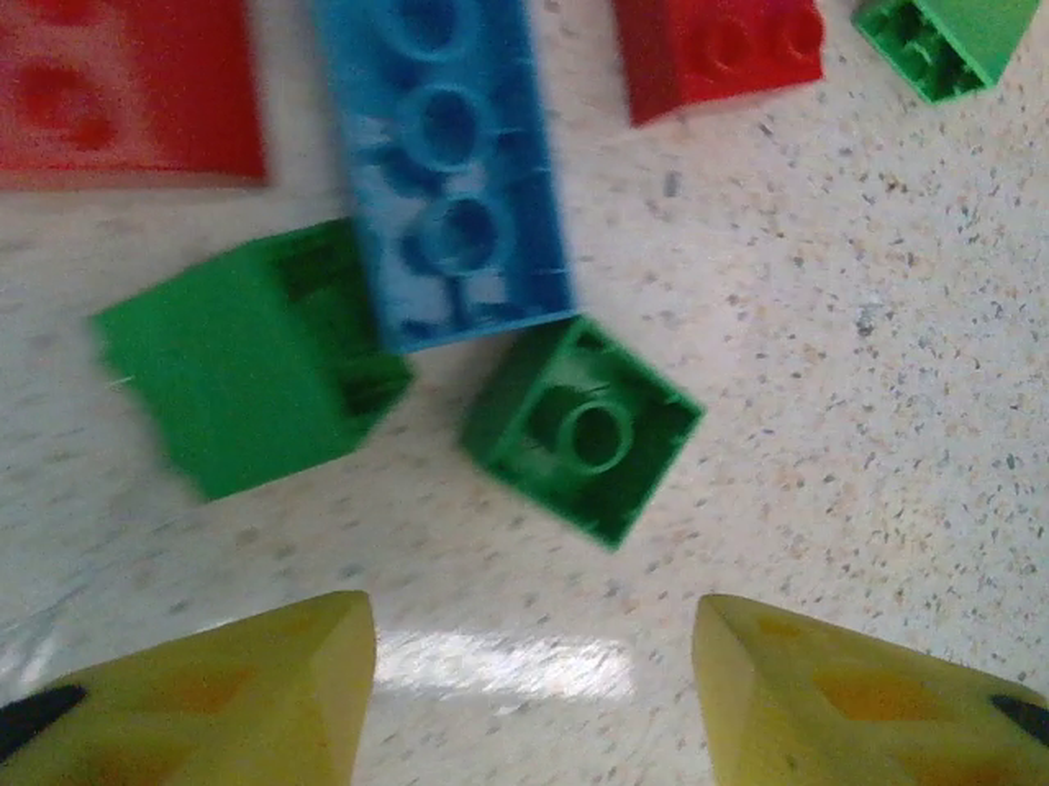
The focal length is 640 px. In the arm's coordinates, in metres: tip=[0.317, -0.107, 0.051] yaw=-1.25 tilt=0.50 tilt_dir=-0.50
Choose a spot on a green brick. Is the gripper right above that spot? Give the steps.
Green brick: pixel (574, 421)
Going straight down, the gripper lands at: (461, 535)
Gap right in the picture ≈ 0.018 m
Gap up in the picture ≈ 0.025 m
Picture right, in the arm's axes = (cos(yaw), sin(yaw)) = (cos(-1.25), sin(-1.25)) = (0.315, -0.949)
Picture up, in the arm's axes = (-sin(yaw), cos(yaw)) = (0.949, 0.315)
Move = gap right * picture right + gap up * picture up = 0.018 * (0.315, -0.949) + 0.025 * (0.949, 0.315) = (0.029, -0.009) m
Target = tip + move = (0.317, -0.107) + (0.029, -0.009) = (0.346, -0.116) m
Length of the move = sqrt(0.029^2 + (-0.009)^2) = 0.030 m
Lined up (within 0.02 m)? 0.030 >= 0.02, so no
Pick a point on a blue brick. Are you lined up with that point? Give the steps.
Blue brick: pixel (435, 85)
Going straight down, the gripper lands at: (461, 535)
Gap right in the picture ≈ -0.010 m
Gap up in the picture ≈ 0.079 m
Picture right, in the arm's axes = (cos(yaw), sin(yaw)) = (cos(-1.25), sin(-1.25)) = (0.315, -0.949)
Picture up, in the arm's axes = (-sin(yaw), cos(yaw)) = (0.949, 0.315)
Move = gap right * picture right + gap up * picture up = -0.010 * (0.315, -0.949) + 0.079 * (0.949, 0.315) = (0.072, 0.034) m
Target = tip + move = (0.317, -0.107) + (0.072, 0.034) = (0.389, -0.073) m
Length of the move = sqrt(0.072^2 + 0.034^2) = 0.080 m
Lined up (within 0.02 m)? 0.080 >= 0.02, so no
